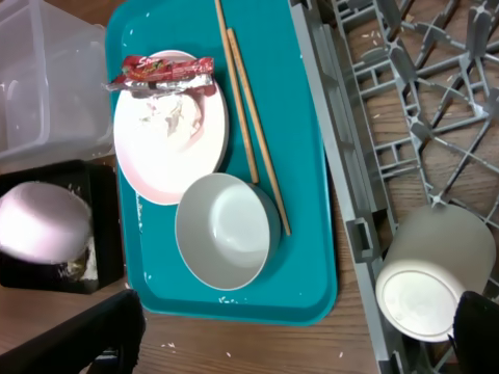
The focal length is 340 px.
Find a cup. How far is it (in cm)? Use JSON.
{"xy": [436, 272], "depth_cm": 19.3}
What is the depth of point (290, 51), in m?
0.355
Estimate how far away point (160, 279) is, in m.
0.451
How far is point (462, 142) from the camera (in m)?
0.284
